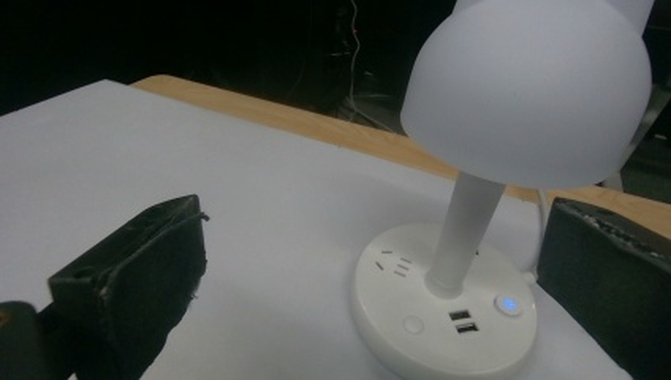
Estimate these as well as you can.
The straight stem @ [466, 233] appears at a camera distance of 19 centimetres.
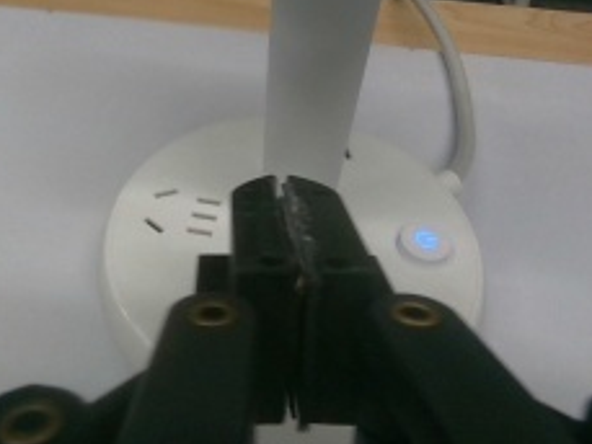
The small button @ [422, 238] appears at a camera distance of 18 centimetres.
